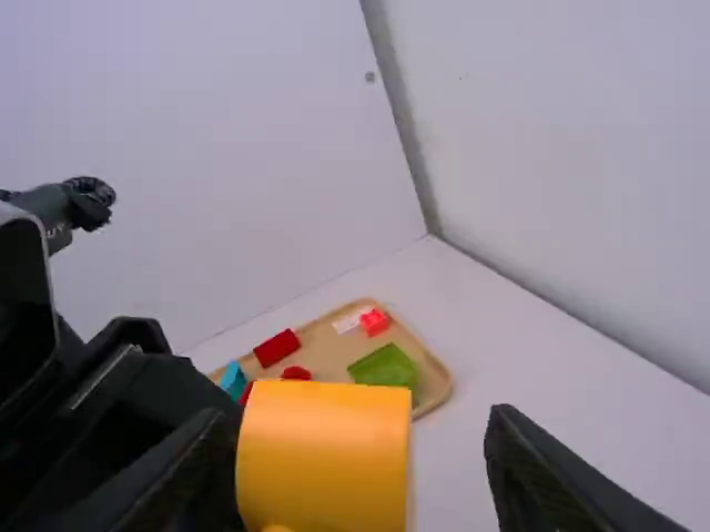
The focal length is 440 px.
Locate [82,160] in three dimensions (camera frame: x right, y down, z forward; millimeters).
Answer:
(-402, -163, 632)

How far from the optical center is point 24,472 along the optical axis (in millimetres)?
95

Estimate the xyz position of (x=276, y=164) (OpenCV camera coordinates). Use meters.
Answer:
(-0.132, -0.177, 0.721)

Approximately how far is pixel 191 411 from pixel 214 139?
0.641 metres

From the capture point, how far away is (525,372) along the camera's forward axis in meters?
0.470

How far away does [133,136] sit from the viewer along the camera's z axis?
0.643 meters

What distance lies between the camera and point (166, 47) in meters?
0.619

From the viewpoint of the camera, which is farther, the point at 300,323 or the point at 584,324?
the point at 300,323

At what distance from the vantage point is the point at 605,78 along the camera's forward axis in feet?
1.213

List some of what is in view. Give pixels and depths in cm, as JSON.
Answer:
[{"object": "rounded block", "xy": [324, 454], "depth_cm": 7.8}]

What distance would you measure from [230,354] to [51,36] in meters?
0.510

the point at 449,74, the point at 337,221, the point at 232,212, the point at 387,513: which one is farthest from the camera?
the point at 337,221

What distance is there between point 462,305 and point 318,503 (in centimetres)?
56.0

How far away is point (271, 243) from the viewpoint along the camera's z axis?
76.1 centimetres

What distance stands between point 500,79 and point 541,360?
32.2 centimetres

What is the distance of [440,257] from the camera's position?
2.483 ft

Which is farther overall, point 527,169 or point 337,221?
point 337,221

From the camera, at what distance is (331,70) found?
0.698 m
